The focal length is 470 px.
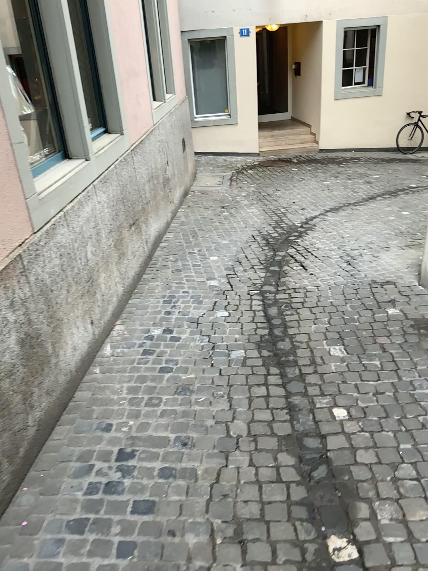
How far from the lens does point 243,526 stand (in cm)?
187

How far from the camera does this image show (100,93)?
399 centimetres

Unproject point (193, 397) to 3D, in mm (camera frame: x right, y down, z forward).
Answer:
(-109, 673, 2713)

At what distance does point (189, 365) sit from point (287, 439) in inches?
35.5

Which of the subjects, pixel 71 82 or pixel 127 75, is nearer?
pixel 71 82

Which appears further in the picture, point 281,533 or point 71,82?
point 71,82

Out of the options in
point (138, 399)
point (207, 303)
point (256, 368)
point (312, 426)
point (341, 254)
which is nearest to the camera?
point (312, 426)

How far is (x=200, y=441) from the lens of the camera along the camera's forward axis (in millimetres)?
2359

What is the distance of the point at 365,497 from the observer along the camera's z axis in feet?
6.49

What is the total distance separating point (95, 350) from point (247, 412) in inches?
46.4

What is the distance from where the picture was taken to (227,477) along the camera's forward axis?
2127 mm

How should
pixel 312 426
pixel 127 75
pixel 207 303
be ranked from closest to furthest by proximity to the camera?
pixel 312 426 < pixel 207 303 < pixel 127 75

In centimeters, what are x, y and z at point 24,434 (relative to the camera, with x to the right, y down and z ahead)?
(-86, 71, 218)

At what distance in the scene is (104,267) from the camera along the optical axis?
11.4 ft

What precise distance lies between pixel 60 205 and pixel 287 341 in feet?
5.63

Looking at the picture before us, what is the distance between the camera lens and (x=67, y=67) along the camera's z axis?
10.1 feet

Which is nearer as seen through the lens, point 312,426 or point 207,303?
point 312,426

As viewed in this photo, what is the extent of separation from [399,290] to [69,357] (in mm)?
2620

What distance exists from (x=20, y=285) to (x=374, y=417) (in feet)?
6.14

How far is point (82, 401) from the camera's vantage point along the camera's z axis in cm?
269

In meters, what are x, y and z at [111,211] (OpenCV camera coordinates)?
(-0.79, -0.52, 3.69)

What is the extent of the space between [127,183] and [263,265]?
151 cm

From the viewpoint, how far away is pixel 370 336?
3.19 meters
